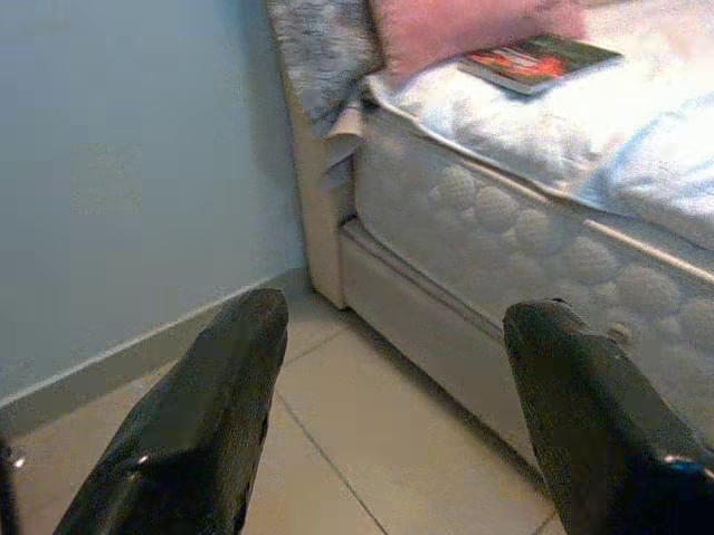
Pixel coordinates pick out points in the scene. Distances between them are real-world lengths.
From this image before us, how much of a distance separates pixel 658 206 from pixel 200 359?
1.720 feet

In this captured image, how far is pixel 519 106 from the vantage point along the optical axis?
0.60 meters

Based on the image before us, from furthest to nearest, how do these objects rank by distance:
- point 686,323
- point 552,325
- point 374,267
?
point 374,267 → point 686,323 → point 552,325

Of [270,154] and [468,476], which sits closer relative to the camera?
[468,476]

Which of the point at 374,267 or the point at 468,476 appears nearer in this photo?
the point at 468,476

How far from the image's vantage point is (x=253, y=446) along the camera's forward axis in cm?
7.6

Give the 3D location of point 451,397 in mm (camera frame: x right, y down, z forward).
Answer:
(185, 253, 888)

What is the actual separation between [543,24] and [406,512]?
2.709 feet

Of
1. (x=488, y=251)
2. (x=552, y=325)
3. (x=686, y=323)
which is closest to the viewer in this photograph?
(x=552, y=325)

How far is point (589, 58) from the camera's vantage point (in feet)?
2.16

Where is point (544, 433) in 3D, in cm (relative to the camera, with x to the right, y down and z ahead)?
(3.4, 3.0, 8.2)

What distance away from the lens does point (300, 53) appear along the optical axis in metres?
0.69

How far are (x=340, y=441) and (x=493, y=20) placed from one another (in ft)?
2.48

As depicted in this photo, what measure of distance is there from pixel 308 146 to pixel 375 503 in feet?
2.09

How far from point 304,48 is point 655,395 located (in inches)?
28.56

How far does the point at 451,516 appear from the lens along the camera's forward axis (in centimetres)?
73.7

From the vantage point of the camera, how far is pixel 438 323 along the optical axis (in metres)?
0.80

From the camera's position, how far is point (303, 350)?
3.352 feet

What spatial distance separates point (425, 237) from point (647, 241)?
0.33 meters

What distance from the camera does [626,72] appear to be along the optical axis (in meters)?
0.63

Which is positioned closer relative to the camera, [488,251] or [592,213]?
[592,213]

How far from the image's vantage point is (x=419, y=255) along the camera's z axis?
2.538 ft

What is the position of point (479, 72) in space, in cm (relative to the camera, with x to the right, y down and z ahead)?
(17.8, -28.3, 65.5)
